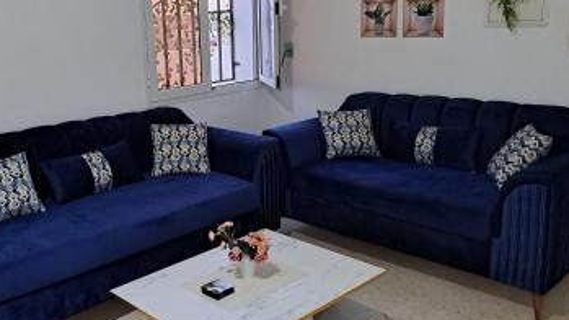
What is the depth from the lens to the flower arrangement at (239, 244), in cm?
245.3
